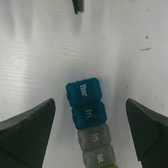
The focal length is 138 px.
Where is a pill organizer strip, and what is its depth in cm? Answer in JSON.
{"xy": [88, 120], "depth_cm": 16.3}
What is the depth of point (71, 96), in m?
0.158
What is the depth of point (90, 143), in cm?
16.7
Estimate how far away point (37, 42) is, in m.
0.169
